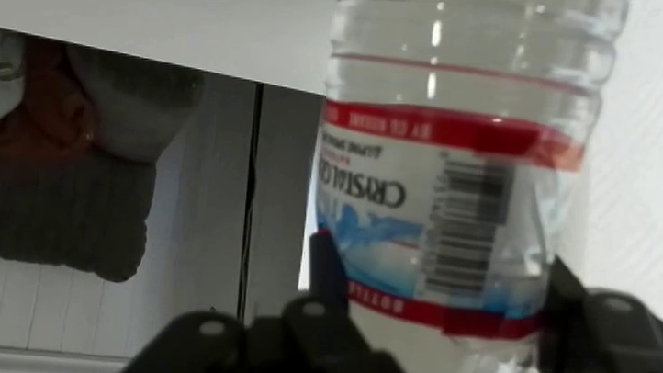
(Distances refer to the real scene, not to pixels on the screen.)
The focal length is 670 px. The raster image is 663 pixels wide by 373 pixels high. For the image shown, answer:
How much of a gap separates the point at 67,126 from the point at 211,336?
4.142 ft

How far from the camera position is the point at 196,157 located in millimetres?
1825

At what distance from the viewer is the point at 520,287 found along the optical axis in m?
0.133

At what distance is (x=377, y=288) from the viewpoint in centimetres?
13.4

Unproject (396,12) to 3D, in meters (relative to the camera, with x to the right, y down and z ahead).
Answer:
(0.012, -0.033, 0.127)

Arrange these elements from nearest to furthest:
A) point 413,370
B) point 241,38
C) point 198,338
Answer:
1. point 198,338
2. point 413,370
3. point 241,38

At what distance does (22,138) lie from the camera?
52.63 inches

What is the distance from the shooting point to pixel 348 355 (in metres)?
0.102

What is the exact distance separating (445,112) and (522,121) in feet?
0.046

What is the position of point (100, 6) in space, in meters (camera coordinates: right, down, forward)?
(-0.166, -0.129, 0.478)

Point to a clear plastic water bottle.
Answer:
(466,10)

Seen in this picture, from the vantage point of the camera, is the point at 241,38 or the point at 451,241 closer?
the point at 451,241

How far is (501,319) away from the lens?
0.439 ft

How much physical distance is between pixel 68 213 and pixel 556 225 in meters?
1.480

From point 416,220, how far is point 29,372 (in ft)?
6.046

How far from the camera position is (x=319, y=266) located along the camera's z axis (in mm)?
143

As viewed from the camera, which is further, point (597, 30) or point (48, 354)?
point (48, 354)

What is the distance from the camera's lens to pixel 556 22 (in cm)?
12.4
